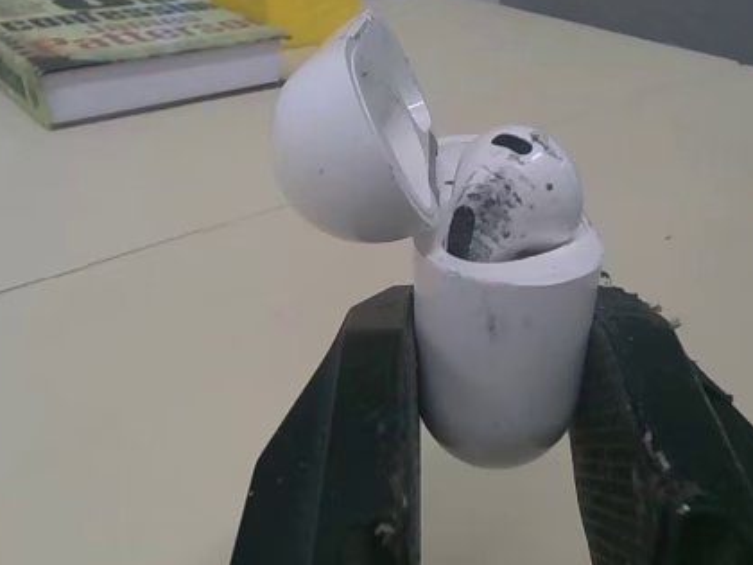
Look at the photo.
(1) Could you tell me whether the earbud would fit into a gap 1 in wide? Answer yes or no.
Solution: yes
